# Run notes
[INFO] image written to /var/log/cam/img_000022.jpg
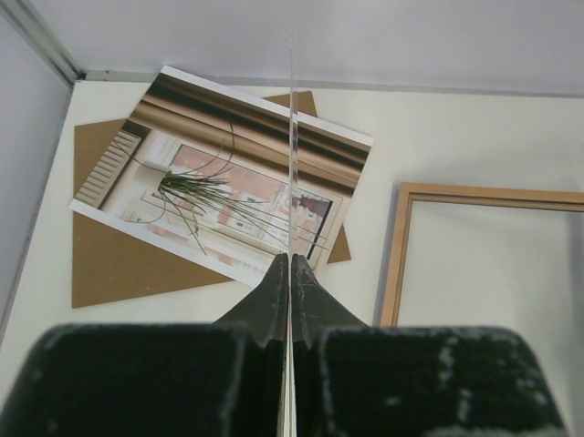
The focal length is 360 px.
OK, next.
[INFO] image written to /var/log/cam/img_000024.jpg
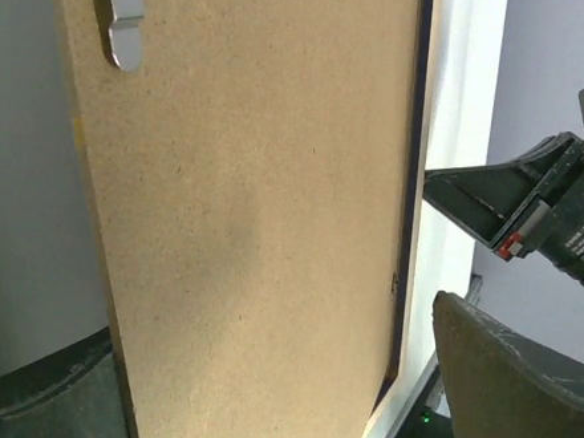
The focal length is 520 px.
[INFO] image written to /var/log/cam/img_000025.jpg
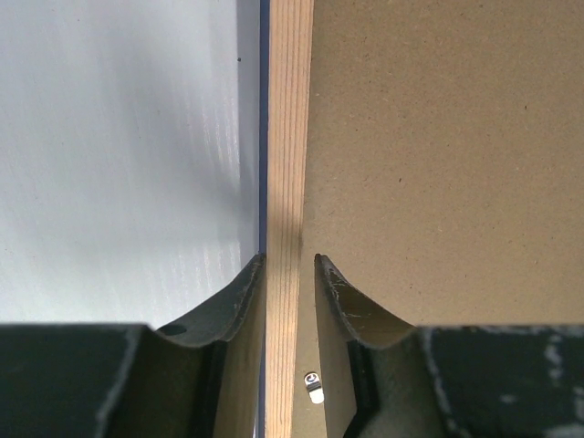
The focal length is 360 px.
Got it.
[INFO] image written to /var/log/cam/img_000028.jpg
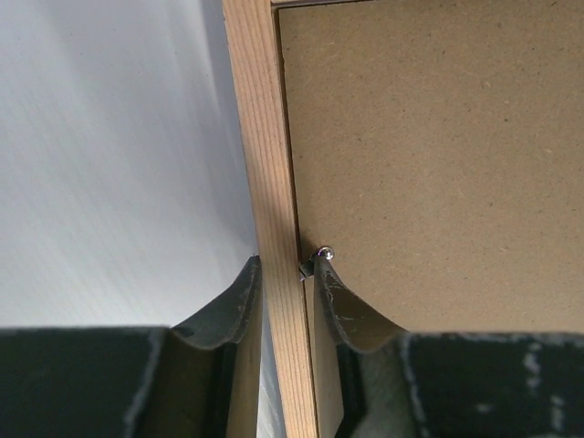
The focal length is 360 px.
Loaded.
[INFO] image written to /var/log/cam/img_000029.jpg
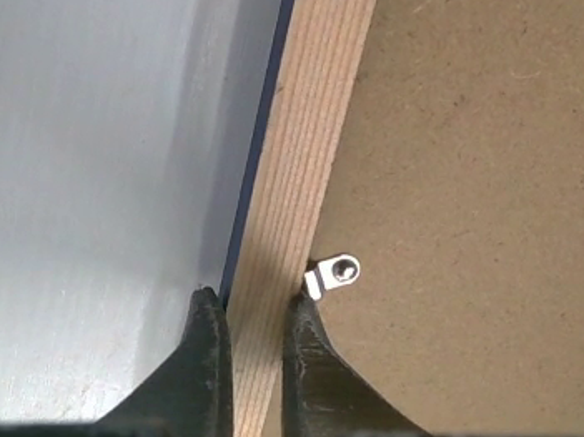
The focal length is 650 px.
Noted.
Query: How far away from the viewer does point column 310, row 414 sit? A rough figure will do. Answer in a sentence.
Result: The z-distance from the camera to point column 310, row 414 is 8cm.
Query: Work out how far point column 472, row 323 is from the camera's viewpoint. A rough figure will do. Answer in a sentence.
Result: Relative to the camera, point column 472, row 323 sits at a depth of 16cm.
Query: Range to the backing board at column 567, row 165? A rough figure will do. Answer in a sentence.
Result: The backing board at column 567, row 165 is at a depth of 15cm.
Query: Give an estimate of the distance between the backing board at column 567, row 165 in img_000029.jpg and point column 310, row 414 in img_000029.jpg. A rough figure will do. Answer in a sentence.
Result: Taking depth into account, the backing board at column 567, row 165 in img_000029.jpg and point column 310, row 414 in img_000029.jpg are 10cm apart.
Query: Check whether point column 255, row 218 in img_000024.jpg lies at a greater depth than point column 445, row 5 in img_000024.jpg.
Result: no
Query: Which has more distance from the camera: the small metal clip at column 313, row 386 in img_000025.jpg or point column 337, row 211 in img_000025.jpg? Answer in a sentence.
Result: Measured from the camera, the farther of point column 337, row 211 in img_000025.jpg and the small metal clip at column 313, row 386 in img_000025.jpg is the small metal clip at column 313, row 386 in img_000025.jpg.
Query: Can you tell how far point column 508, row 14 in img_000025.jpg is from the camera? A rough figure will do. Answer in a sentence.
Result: Relative to the camera, point column 508, row 14 in img_000025.jpg sits at a depth of 14cm.
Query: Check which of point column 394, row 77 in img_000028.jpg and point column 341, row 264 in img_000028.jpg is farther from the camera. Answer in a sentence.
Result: Checking point column 394, row 77 in img_000028.jpg against point column 341, row 264 in img_000028.jpg, the farther from the camera turns out to be point column 341, row 264 in img_000028.jpg.
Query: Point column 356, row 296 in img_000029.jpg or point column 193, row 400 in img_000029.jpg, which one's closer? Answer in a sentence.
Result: Looking at point column 193, row 400 in img_000029.jpg and point column 356, row 296 in img_000029.jpg, the camera sits closer to point column 193, row 400 in img_000029.jpg.
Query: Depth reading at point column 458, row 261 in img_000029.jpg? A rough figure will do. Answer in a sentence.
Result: Looking through the camera, point column 458, row 261 in img_000029.jpg is about 15cm away.
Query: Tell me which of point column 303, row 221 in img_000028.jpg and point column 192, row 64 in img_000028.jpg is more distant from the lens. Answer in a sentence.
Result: Out of point column 303, row 221 in img_000028.jpg and point column 192, row 64 in img_000028.jpg, the one further from the camera is point column 303, row 221 in img_000028.jpg.
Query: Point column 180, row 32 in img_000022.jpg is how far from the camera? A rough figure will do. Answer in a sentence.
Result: Seen from the camera, point column 180, row 32 in img_000022.jpg lies at a depth of 56cm.
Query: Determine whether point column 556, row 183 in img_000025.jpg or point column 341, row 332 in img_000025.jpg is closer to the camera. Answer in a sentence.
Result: Measured from the camera, the closer of point column 556, row 183 in img_000025.jpg and point column 341, row 332 in img_000025.jpg is point column 341, row 332 in img_000025.jpg.
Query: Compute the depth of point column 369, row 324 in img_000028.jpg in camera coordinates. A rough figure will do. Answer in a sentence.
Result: From the lens, point column 369, row 324 in img_000028.jpg is about 8cm away.
